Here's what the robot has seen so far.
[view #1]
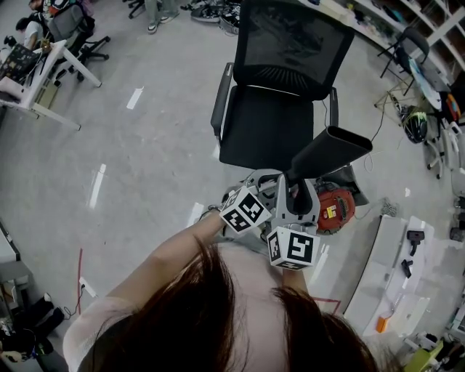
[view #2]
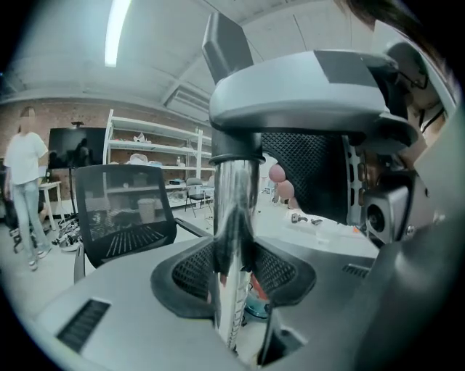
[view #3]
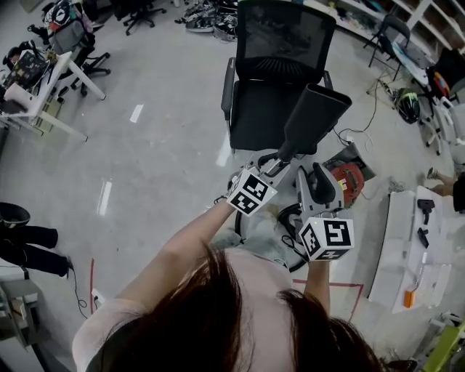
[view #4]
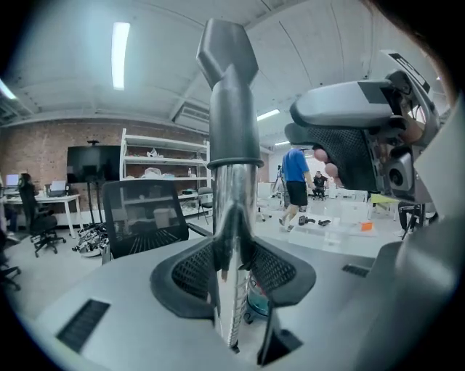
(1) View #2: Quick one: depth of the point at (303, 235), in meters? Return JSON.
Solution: {"estimate_m": 1.18}
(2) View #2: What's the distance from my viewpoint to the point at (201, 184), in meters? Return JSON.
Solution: {"estimate_m": 2.74}
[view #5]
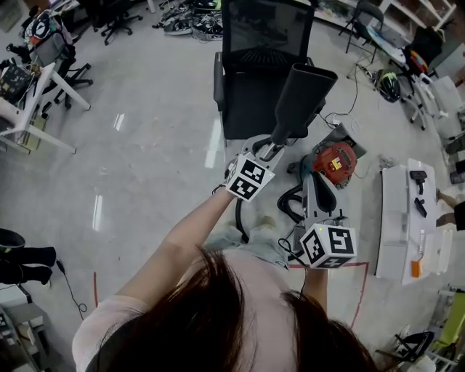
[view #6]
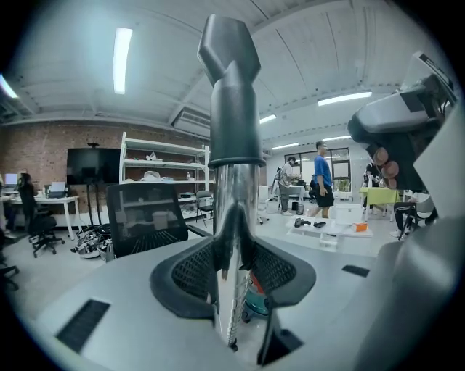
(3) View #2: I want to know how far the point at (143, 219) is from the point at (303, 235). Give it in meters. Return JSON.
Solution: {"estimate_m": 1.61}
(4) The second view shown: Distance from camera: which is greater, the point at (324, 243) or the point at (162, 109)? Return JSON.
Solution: {"estimate": "point at (162, 109)"}
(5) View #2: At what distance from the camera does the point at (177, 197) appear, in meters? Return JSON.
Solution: {"estimate_m": 2.72}
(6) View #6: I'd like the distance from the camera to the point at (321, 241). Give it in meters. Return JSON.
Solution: {"estimate_m": 1.06}
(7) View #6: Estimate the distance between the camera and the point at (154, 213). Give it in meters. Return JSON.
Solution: {"estimate_m": 0.67}
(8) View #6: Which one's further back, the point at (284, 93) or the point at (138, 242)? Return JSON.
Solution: {"estimate": "point at (284, 93)"}
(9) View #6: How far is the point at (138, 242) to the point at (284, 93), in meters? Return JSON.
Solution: {"estimate_m": 3.41}
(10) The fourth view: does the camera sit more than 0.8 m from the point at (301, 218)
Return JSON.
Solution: {"estimate": true}
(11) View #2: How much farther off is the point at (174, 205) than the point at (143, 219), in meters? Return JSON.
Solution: {"estimate_m": 1.97}
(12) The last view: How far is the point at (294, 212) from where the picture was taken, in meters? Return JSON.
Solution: {"estimate_m": 3.40}
